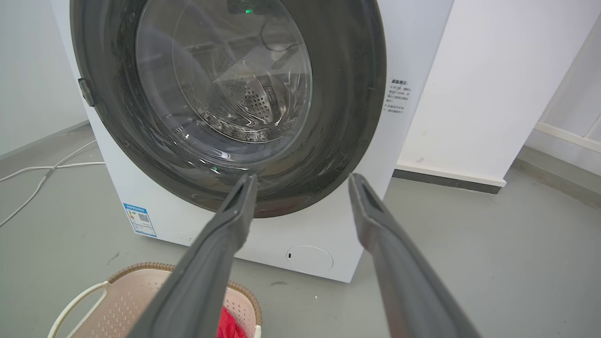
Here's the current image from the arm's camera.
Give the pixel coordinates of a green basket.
not in frame

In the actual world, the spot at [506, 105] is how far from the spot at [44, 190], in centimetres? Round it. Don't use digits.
one hundred seventy-seven centimetres

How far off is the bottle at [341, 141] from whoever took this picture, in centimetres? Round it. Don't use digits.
bottle not found

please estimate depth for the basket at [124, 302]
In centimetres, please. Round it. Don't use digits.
forty-five centimetres

